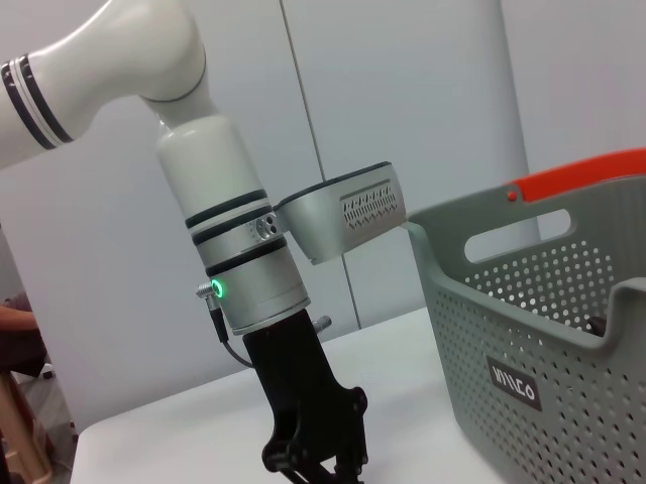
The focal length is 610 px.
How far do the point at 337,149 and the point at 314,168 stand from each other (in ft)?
0.135

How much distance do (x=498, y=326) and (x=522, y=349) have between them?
25 millimetres

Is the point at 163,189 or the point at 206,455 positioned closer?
the point at 206,455

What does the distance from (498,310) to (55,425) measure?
8.408ft

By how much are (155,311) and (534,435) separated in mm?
534

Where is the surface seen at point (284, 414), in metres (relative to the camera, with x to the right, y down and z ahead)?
(-0.032, 0.120, 0.432)

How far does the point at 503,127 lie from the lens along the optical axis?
2.882 feet

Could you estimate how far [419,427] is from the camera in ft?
1.839

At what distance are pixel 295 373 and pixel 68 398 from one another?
1.544 ft

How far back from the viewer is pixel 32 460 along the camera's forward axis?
2056 mm

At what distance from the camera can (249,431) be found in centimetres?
63.0

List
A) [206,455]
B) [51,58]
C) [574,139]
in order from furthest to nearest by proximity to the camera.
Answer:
[574,139], [206,455], [51,58]

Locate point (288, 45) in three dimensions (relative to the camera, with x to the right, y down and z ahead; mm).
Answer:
(-52, -252, 776)

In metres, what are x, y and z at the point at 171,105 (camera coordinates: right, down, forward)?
(-0.112, -0.099, 0.437)

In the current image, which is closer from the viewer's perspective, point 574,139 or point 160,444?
point 160,444

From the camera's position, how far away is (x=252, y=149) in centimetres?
79.0

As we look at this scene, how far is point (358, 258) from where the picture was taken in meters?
0.859

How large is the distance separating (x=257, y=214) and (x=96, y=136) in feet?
1.298

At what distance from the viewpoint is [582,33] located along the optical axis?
0.696 metres

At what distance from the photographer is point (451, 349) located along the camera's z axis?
480 mm

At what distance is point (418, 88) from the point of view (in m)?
0.836

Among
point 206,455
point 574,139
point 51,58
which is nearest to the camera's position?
point 51,58
